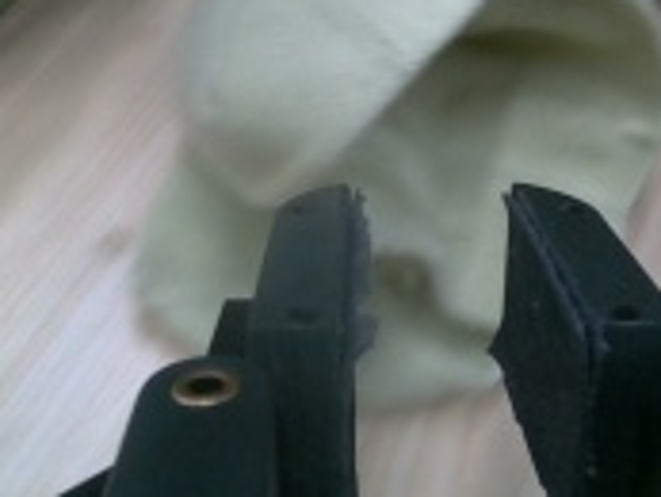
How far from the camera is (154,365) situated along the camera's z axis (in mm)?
144

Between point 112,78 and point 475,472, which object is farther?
point 112,78

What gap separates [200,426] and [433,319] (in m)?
0.085

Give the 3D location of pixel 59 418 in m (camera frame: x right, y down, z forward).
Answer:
(-0.044, 0.028, 0.138)

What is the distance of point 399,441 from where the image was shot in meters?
0.144

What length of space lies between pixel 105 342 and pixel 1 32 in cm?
7.5

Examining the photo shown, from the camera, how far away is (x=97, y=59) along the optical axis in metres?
0.176

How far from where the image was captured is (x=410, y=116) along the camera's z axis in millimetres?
161

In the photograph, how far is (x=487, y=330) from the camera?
14.6 centimetres

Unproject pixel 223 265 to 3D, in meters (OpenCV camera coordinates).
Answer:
(-0.019, 0.003, 0.150)

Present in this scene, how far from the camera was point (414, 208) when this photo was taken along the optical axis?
153mm

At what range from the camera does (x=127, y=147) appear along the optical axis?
0.166 meters

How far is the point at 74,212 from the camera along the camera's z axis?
0.515ft

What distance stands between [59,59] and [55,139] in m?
0.021

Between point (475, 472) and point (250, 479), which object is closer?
point (250, 479)

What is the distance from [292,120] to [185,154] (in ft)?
0.212

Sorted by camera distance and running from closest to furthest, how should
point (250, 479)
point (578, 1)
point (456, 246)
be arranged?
point (250, 479)
point (578, 1)
point (456, 246)

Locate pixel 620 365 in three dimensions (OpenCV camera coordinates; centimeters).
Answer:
(2.3, 0.9, 6.7)

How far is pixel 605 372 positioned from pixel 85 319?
103 millimetres

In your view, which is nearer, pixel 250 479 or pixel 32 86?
pixel 250 479

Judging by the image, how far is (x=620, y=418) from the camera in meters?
0.068

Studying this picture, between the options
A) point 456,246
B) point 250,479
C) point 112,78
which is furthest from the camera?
point 112,78
